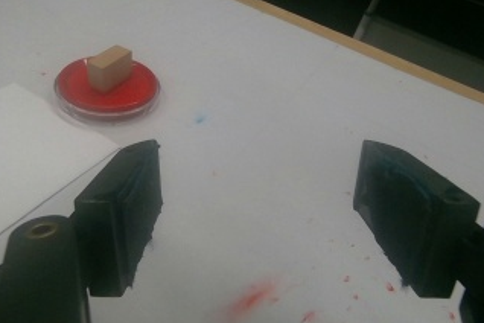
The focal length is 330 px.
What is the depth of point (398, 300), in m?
0.193
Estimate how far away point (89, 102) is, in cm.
24.0
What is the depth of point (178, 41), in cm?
36.4
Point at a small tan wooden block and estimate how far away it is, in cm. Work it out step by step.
Location: (110, 64)
Edges: (90, 80), (131, 57)
Size in the image = √((131 − 90)² + (80 − 57)²) = 47 px
True size ≈ 3.8 cm
Distance from the camera = focal length × true size / size in the image = 330 × 3.8 / 47 = 26.7 cm
